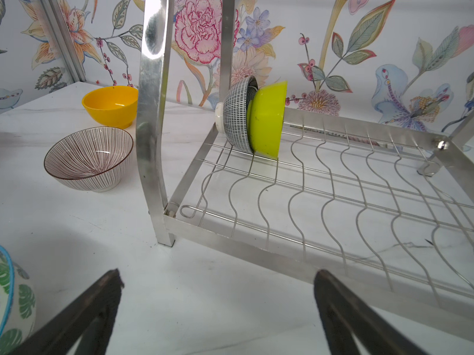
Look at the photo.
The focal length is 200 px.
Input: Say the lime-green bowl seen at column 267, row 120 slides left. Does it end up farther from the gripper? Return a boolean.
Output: False
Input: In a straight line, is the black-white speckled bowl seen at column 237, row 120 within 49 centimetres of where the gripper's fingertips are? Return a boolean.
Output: True
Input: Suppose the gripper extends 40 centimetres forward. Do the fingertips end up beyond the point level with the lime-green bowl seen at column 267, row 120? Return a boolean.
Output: True
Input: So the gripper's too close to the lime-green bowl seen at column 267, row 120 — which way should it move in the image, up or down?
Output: Down.
